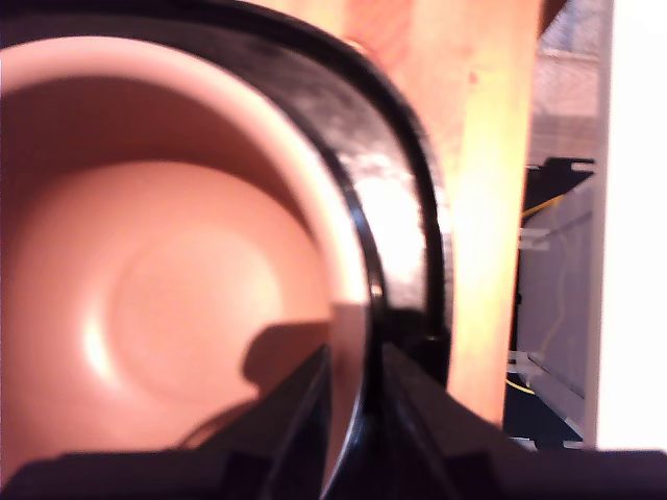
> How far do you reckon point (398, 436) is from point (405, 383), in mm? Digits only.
14
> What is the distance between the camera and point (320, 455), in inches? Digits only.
4.3
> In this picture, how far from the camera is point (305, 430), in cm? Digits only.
9.5
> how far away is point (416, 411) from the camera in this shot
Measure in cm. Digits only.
9.2
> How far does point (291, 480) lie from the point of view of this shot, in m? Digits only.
0.085
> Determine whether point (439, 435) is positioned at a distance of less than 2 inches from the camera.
no
